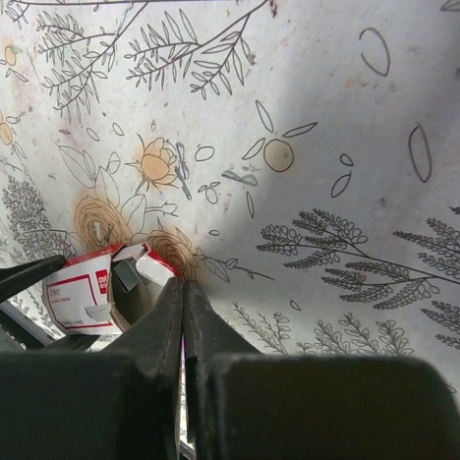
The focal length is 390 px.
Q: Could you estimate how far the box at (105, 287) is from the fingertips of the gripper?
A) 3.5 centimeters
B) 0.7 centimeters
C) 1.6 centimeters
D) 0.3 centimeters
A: A
